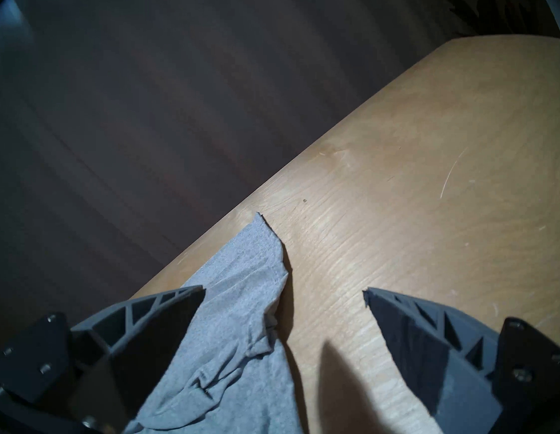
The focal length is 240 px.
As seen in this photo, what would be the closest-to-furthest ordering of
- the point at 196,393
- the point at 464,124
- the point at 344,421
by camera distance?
the point at 344,421
the point at 196,393
the point at 464,124

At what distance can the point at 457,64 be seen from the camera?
1.005 ft

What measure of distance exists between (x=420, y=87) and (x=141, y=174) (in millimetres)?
1018

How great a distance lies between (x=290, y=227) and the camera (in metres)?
0.295

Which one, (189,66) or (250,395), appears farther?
(189,66)

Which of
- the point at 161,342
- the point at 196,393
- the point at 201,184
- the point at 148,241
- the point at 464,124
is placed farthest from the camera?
the point at 148,241

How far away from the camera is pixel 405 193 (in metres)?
0.204

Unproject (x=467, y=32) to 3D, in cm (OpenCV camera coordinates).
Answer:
(74.0, -73.3, 74.9)

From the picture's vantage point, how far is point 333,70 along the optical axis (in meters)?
0.869

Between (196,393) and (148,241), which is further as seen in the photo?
(148,241)

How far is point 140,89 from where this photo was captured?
83.7 centimetres

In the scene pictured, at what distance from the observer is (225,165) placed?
3.269ft

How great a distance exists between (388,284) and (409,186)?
0.097 metres

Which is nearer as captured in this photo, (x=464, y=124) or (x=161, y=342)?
(x=161, y=342)

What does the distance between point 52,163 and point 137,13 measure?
71.9 centimetres

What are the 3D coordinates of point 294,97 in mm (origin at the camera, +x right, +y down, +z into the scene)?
(56, -456, 904)

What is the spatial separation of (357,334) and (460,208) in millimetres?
112

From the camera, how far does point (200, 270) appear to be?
0.382 m

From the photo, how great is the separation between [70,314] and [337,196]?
5.883 feet

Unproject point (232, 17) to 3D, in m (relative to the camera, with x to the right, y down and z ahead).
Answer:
(-0.168, -0.696, 0.763)

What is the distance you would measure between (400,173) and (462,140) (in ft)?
0.208

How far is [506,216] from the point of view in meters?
0.127

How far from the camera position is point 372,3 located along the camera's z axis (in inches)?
29.90
